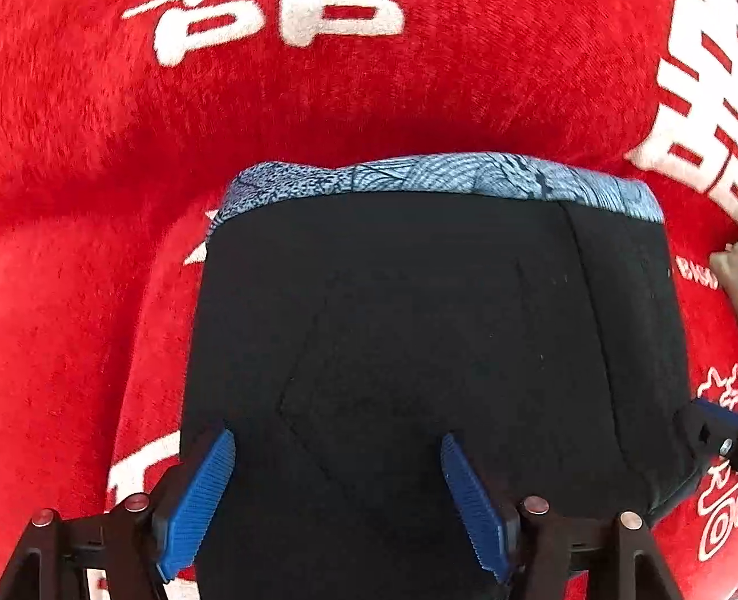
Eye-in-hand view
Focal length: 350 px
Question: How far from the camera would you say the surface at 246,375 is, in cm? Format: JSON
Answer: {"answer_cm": 11.2}

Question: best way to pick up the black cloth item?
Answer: pinch a fold of the fabric and lift gently

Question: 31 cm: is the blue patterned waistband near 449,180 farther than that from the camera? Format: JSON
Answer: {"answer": false}

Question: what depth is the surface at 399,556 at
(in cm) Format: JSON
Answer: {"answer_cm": 9.2}

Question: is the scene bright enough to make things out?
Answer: yes, well lit

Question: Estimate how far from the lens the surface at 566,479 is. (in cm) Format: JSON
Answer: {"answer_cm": 10.4}

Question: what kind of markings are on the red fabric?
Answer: It has white characters and lettering on it.

